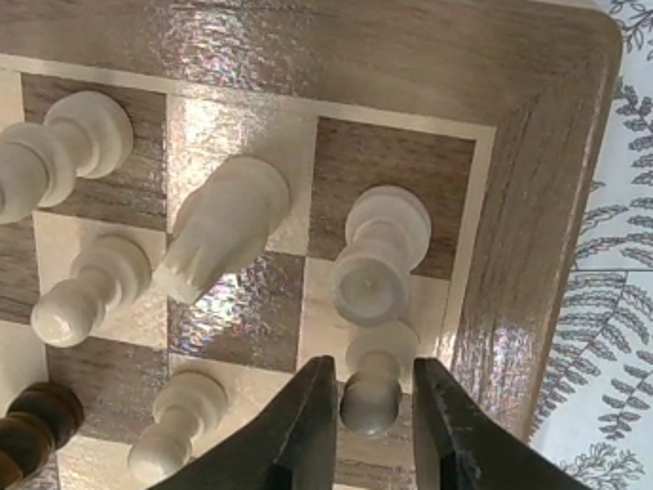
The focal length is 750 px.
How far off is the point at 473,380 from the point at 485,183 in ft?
0.149

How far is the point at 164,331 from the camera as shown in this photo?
0.172 metres

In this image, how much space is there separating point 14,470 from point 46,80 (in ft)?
0.269

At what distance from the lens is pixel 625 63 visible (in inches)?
6.05

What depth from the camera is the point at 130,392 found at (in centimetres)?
18.1

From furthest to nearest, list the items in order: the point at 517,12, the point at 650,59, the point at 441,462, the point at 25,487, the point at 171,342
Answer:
the point at 25,487 → the point at 171,342 → the point at 650,59 → the point at 517,12 → the point at 441,462

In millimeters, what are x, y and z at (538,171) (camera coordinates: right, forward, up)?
(41, 141, 14)

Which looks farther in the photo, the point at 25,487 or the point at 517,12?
the point at 25,487

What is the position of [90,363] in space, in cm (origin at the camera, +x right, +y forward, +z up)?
(-5.6, 18.0, -2.8)

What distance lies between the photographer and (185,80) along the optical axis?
0.487ft

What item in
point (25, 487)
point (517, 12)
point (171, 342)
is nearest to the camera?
point (517, 12)

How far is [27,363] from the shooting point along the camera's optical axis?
0.184m

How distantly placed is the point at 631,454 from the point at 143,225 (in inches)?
5.39

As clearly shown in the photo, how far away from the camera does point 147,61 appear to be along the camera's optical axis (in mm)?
149

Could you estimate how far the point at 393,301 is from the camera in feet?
0.404

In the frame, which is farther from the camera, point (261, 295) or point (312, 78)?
point (261, 295)

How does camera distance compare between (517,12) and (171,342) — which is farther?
(171,342)

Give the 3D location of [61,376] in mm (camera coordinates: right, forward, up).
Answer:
(-64, 184, -32)

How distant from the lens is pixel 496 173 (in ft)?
0.469

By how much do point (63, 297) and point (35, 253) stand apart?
0.032 metres

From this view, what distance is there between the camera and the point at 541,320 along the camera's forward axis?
0.501 ft

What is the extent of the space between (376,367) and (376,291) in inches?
1.15
